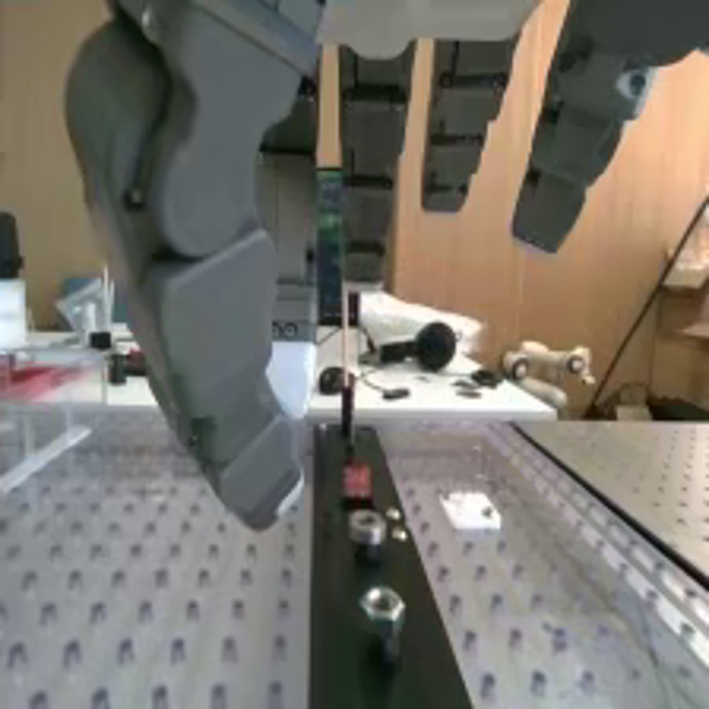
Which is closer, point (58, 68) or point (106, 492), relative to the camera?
point (106, 492)

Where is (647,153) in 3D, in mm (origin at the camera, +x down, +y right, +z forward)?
(-1007, 1928, 2875)

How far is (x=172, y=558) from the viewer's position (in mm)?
275

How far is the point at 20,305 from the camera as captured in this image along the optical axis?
1.261 meters

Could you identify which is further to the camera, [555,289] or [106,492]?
[555,289]

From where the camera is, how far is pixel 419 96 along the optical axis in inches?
104.75

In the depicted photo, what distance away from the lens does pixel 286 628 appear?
0.228 metres

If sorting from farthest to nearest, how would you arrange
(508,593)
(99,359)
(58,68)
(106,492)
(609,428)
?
(58,68) > (609,428) > (99,359) > (106,492) > (508,593)

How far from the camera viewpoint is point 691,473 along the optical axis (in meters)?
0.442

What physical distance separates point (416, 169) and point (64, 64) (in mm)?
2157

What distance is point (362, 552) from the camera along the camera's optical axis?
10.58 inches

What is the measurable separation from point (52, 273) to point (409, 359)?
248.5 centimetres

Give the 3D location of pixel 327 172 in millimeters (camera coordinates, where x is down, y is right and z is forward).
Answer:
(-362, -84, 1153)

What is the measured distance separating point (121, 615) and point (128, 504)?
0.384 ft

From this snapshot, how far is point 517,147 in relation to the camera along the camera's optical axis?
2.753m

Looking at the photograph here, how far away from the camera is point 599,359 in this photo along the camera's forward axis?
297.3cm

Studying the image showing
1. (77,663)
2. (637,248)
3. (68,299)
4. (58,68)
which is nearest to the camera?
(77,663)

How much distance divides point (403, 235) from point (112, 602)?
254.8 cm

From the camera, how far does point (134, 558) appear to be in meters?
0.273

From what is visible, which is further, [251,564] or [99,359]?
[99,359]

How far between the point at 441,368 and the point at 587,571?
885mm

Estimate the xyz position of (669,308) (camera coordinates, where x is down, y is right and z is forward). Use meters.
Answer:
(-0.228, 2.111, 2.924)

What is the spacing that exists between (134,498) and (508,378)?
2.640 meters
